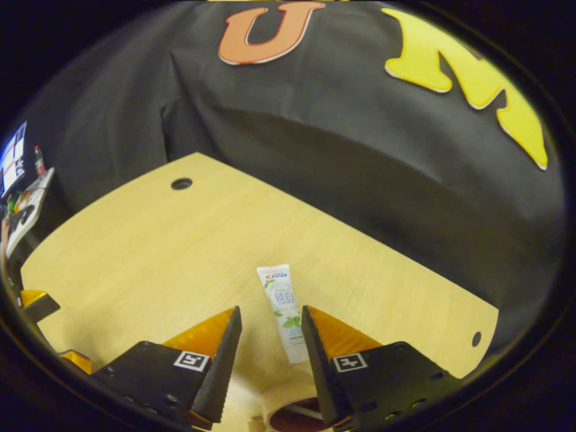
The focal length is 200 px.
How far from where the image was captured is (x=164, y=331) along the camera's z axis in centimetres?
16.5

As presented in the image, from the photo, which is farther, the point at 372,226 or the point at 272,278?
the point at 372,226

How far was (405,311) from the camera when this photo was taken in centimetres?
22.1

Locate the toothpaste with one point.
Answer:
[284,312]

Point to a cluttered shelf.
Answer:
(24, 200)

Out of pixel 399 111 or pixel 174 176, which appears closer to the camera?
pixel 399 111

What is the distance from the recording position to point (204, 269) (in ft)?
0.845

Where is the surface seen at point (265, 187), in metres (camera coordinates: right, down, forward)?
(-0.051, -0.075, 0.437)

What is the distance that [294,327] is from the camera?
198 millimetres

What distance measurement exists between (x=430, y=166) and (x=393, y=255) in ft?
0.636

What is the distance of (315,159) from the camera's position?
1.175ft

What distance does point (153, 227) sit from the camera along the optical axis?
11.73 inches

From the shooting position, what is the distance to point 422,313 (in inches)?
8.68

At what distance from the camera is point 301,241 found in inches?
12.88

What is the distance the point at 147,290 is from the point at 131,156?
2.182 ft

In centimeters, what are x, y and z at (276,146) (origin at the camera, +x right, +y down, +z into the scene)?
(-2.2, -17.1, 39.4)

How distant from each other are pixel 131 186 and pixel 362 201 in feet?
1.846

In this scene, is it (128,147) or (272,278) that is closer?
(272,278)

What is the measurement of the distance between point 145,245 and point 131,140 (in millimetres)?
590
